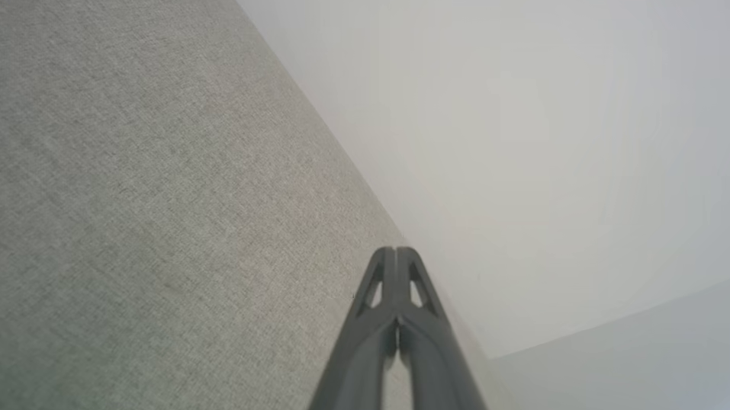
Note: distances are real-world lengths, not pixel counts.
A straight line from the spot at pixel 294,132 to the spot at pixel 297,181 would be six centimetres long.
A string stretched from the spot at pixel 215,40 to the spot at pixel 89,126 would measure seventeen centimetres.
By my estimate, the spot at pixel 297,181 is thirty-two centimetres from the camera.
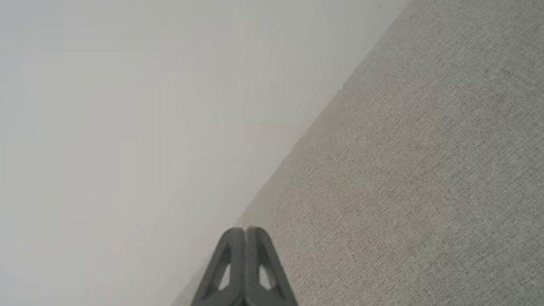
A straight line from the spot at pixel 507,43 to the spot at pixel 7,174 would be fifty-eight centimetres long.
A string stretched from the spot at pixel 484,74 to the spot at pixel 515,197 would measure eight centimetres.
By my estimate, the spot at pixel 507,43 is twenty-three centimetres from the camera.
